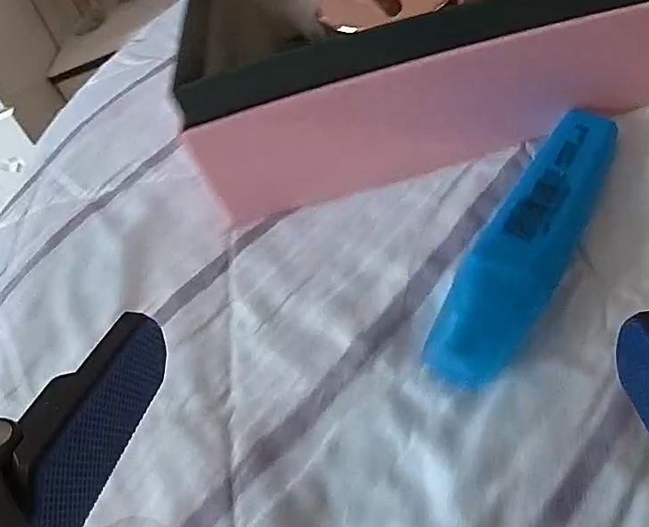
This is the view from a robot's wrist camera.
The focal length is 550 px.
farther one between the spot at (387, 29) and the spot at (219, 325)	the spot at (219, 325)
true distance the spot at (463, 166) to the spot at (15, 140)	95.5 cm
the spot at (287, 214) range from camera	18.5 cm
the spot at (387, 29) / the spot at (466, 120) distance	4.3 cm
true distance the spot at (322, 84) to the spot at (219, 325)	7.9 cm
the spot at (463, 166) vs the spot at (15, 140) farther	the spot at (15, 140)
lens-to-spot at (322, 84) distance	15.1 cm
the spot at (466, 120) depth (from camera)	16.5 cm
